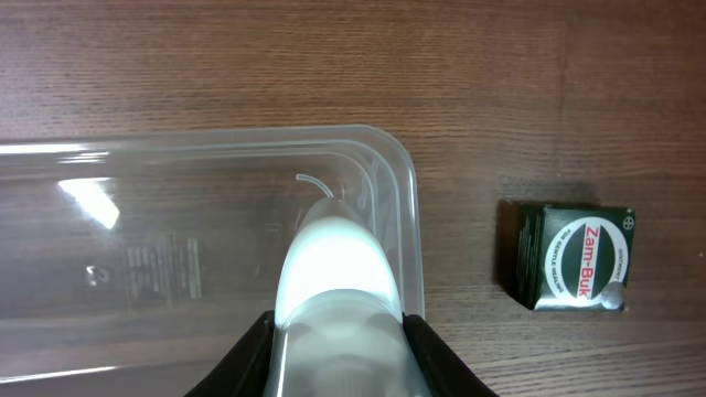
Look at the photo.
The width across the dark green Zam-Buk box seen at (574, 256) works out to 2.6 inches.
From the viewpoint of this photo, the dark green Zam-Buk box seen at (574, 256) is 8.3 inches away.
